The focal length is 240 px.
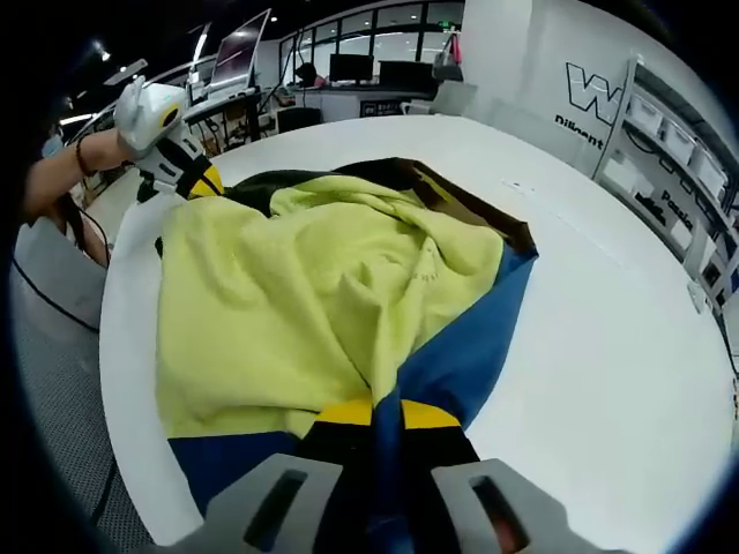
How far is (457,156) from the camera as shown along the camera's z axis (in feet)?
1.264

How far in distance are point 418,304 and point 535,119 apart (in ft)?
3.521

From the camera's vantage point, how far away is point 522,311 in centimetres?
16.5

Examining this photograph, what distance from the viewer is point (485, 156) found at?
420 mm

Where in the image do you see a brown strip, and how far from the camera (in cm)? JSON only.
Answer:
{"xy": [468, 202], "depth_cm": 21.5}

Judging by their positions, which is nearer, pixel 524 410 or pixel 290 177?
pixel 524 410

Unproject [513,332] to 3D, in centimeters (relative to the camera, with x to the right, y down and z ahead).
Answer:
(8.4, 2.9, 14.2)

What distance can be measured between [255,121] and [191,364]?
0.785m

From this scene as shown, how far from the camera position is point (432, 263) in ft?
0.545

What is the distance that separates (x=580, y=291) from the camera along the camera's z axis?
18.7 centimetres

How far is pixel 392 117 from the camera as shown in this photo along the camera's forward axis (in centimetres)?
60.6

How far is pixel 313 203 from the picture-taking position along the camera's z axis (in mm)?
211

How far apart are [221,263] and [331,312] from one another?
0.249 feet

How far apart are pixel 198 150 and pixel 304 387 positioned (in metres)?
0.291

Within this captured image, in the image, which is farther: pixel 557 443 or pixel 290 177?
pixel 290 177

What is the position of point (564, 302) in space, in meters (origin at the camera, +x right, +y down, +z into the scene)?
(0.162, 0.013, 0.176)

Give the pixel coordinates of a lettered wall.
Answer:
(595, 98)

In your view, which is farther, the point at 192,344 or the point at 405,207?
the point at 405,207

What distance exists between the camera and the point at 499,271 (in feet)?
0.553
